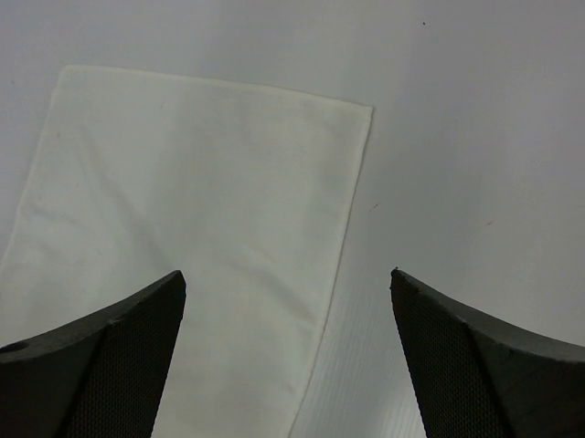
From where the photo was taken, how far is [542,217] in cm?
31.8

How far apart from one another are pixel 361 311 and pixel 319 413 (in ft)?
0.367

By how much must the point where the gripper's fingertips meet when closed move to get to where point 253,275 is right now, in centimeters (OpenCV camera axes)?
(-3.9, 4.1, 24.9)

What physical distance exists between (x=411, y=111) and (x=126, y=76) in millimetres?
386

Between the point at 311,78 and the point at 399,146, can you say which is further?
the point at 311,78

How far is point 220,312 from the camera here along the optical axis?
1.330ft

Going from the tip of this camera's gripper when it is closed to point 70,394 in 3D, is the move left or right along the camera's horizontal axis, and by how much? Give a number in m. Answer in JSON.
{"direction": "left", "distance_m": 0.042}

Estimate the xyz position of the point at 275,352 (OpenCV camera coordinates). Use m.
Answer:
(-0.016, 0.141, 0.380)

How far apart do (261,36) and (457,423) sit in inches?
17.63

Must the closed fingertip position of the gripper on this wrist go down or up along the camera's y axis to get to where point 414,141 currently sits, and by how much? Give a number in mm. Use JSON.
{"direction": "up", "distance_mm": 100}

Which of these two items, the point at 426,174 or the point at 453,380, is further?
the point at 426,174

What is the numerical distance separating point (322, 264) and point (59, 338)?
310 mm

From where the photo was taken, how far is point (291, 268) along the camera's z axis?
1.265ft

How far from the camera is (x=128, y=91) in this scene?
0.489 metres

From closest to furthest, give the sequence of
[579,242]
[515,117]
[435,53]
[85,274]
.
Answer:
[579,242]
[515,117]
[435,53]
[85,274]

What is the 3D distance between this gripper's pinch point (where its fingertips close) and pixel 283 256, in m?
0.242

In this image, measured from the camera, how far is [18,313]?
1.650 ft

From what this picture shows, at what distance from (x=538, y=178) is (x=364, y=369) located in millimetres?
242

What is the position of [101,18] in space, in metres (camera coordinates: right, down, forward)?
(-0.282, -0.300, 0.525)

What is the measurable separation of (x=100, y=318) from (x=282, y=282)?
11.85 inches

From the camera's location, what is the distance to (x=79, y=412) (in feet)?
0.242

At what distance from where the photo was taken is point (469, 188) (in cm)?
34.0

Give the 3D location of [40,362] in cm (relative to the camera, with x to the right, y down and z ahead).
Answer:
(-4.4, 2.5, 6.2)

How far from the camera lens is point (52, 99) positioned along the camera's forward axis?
0.535 m

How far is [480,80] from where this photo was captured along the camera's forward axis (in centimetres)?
34.9

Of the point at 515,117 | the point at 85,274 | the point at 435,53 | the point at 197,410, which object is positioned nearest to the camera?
the point at 515,117

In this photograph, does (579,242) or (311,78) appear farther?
(311,78)
